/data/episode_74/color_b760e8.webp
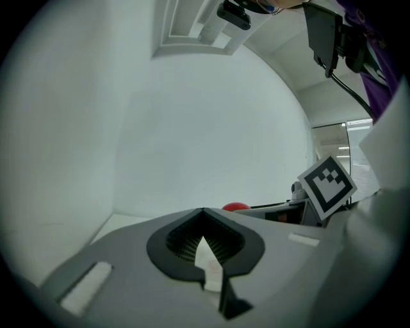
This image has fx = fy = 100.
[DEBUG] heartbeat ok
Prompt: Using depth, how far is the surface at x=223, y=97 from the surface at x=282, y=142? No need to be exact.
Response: Roughly 63 cm.

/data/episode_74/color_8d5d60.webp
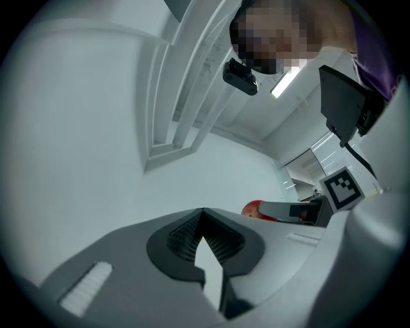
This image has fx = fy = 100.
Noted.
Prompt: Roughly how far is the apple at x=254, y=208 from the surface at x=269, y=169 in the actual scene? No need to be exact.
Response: Roughly 204 cm.

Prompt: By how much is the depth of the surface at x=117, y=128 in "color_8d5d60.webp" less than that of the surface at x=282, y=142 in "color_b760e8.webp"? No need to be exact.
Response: 45 cm.

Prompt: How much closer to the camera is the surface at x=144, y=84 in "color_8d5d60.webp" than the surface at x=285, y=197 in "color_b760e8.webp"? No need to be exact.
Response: 39 cm.

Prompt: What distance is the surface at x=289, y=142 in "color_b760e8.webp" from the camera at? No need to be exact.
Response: Roughly 77 cm.

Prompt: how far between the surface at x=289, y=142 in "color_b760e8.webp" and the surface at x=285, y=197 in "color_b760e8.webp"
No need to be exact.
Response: Roughly 53 cm.

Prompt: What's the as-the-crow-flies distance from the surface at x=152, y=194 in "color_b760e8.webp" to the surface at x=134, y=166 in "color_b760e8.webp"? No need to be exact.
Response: Roughly 14 cm.

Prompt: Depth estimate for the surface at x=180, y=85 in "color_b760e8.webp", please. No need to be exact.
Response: Roughly 41 cm.

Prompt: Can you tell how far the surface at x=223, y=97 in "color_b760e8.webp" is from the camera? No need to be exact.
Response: Roughly 50 cm.

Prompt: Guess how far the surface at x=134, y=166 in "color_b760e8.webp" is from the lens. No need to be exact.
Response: Roughly 35 cm.

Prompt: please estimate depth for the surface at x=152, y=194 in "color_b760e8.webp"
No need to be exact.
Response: Roughly 37 cm.

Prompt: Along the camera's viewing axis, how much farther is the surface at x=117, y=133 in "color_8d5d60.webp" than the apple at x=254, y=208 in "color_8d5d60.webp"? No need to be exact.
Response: Roughly 6 cm.

